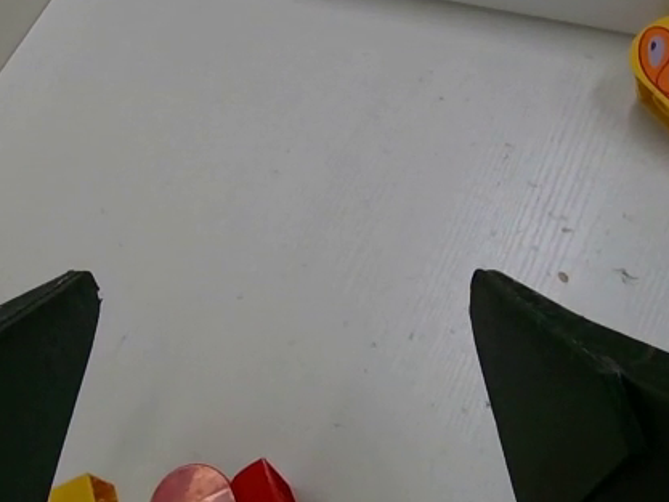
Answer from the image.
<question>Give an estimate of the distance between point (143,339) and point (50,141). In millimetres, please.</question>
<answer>roughly 194 mm</answer>
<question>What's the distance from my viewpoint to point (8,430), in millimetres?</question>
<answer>That's 108 mm.</answer>
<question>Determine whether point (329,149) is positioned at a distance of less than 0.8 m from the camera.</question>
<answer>Yes</answer>
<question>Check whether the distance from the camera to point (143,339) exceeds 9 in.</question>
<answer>Yes</answer>
